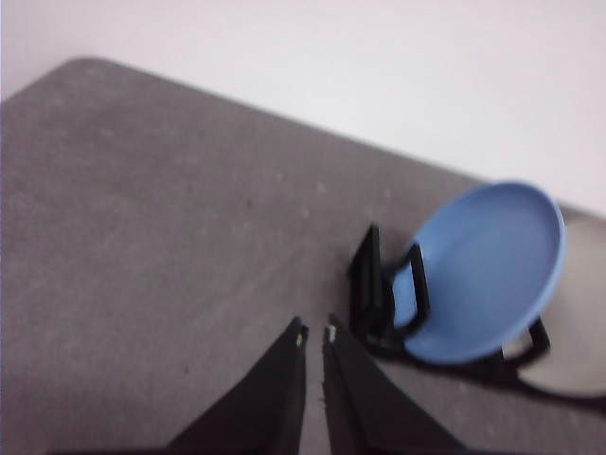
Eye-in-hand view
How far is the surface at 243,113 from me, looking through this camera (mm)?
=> ~755 mm
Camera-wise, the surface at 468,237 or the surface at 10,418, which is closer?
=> the surface at 10,418
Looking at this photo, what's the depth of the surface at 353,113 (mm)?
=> ~778 mm
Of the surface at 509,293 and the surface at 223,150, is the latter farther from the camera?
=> yes
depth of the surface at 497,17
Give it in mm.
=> ~660 mm
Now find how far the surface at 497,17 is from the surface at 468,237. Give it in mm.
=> ~393 mm
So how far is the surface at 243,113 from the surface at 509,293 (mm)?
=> ~541 mm
